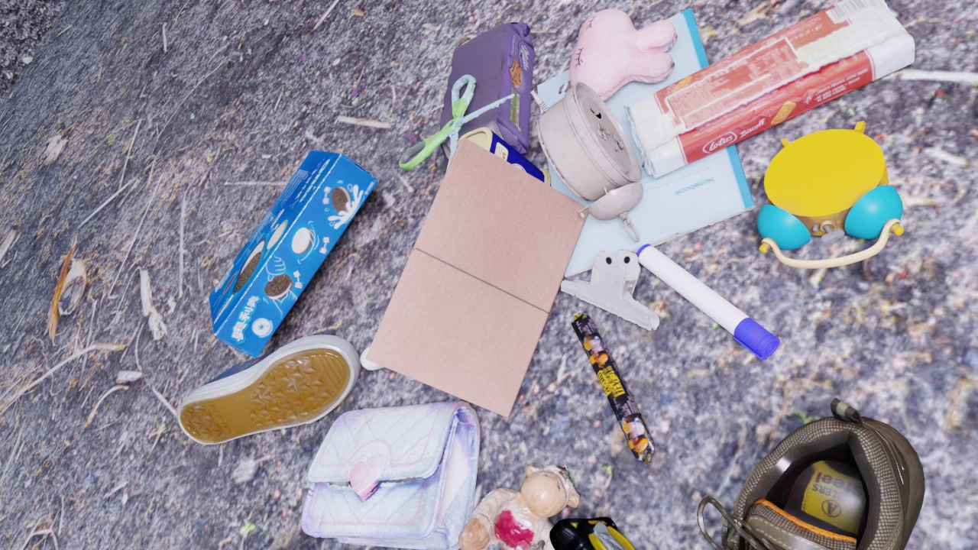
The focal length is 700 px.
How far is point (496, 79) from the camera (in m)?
0.756
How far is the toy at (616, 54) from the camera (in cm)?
69.8
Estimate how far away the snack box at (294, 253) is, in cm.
82.7
